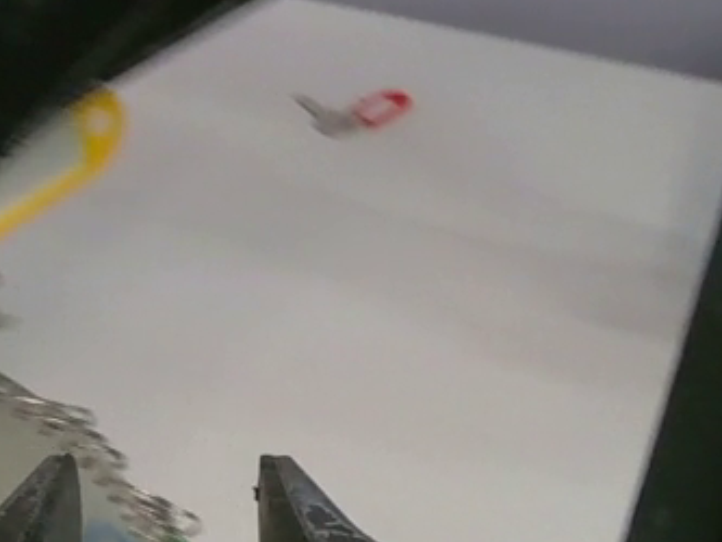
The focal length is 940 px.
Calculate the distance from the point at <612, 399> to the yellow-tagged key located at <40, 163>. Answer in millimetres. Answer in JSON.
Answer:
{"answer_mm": 304}
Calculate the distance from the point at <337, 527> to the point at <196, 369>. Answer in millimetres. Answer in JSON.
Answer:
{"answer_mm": 300}
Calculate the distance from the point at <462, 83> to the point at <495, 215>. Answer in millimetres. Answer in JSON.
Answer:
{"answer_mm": 157}
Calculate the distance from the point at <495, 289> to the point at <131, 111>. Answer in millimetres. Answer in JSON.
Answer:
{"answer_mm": 259}
